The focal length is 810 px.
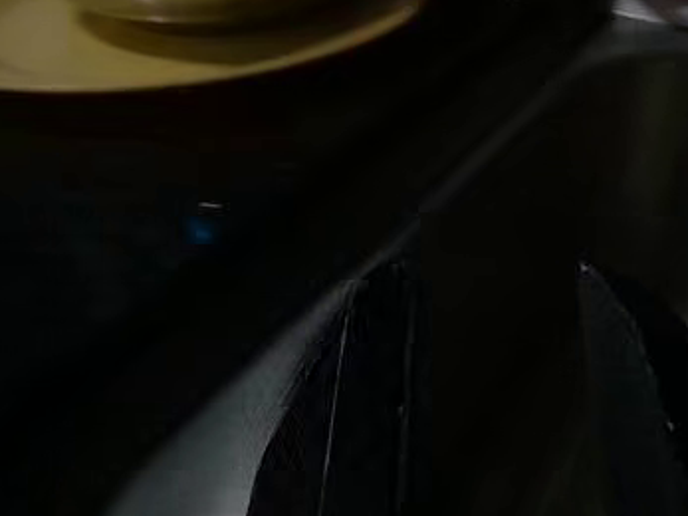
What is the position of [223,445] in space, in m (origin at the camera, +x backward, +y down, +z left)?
(-0.180, 0.039, 0.025)

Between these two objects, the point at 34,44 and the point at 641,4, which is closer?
the point at 34,44

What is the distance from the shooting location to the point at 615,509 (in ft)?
0.28

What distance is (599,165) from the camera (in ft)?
1.27

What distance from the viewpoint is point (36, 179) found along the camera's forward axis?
0.746ft

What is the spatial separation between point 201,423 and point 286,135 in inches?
3.88

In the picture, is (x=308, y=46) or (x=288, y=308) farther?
(x=308, y=46)

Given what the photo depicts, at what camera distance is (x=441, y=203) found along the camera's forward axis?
0.28m

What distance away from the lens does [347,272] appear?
23.6cm

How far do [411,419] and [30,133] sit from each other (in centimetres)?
20.4

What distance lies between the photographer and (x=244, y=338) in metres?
0.20

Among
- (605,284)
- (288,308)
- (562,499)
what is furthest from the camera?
(562,499)

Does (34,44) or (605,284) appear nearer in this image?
(605,284)

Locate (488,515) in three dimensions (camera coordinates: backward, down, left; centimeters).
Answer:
(-37.4, 11.6, -6.6)

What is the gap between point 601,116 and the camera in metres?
0.38

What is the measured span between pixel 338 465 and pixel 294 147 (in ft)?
0.58

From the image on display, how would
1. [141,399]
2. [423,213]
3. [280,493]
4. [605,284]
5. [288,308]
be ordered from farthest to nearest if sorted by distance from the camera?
[423,213], [288,308], [141,399], [605,284], [280,493]

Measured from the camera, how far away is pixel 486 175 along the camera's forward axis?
0.990 ft

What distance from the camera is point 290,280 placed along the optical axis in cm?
21.9

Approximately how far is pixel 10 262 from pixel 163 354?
4.3 centimetres

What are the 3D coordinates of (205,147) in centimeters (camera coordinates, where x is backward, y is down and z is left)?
(-24.2, -3.3, 4.1)

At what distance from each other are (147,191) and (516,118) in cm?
16.3
